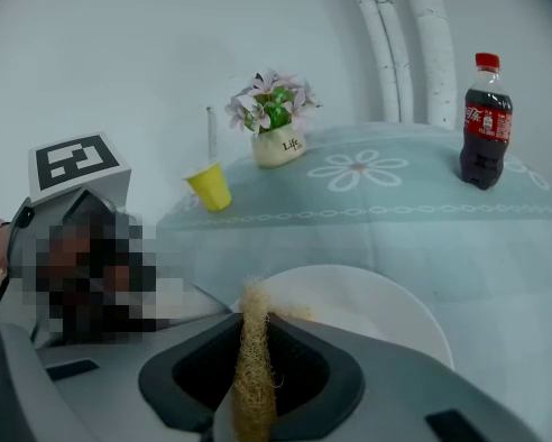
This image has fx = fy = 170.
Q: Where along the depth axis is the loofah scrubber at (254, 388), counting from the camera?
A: Roughly 0.076 m.
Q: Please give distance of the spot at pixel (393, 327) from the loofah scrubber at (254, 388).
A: 0.093 m
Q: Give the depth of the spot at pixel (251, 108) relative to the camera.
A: About 0.287 m.
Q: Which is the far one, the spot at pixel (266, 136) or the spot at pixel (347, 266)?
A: It's the spot at pixel (266, 136).
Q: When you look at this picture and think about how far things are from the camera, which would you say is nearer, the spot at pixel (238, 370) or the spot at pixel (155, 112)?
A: The spot at pixel (238, 370), I think.
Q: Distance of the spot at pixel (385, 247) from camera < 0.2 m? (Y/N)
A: Y
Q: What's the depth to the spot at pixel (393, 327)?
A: Depth: 0.083 m.
